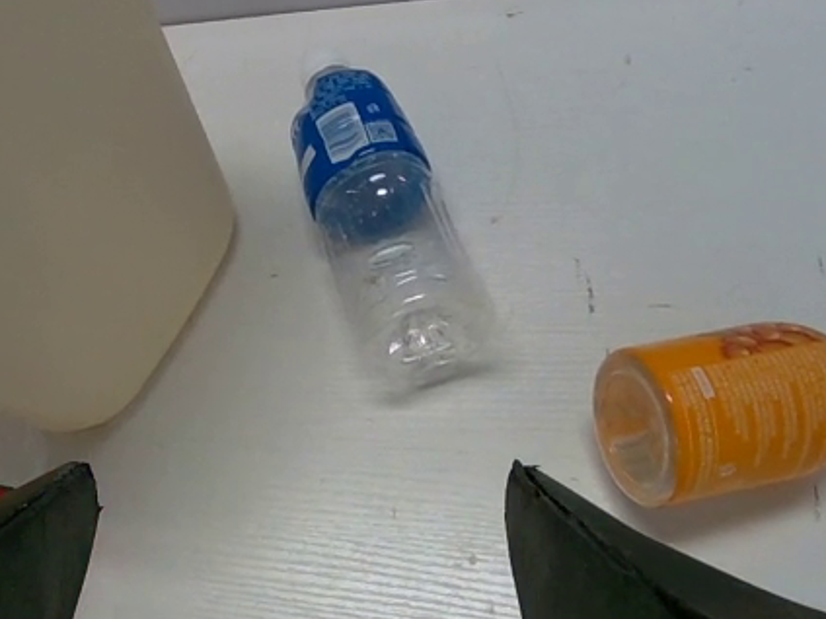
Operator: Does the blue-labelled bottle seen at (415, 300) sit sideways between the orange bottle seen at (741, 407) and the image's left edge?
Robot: yes
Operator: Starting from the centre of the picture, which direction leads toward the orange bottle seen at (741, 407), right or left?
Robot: right
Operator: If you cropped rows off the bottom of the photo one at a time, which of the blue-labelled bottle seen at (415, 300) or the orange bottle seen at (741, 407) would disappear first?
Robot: the orange bottle
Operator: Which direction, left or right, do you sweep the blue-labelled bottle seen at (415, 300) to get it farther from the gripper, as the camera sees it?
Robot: right
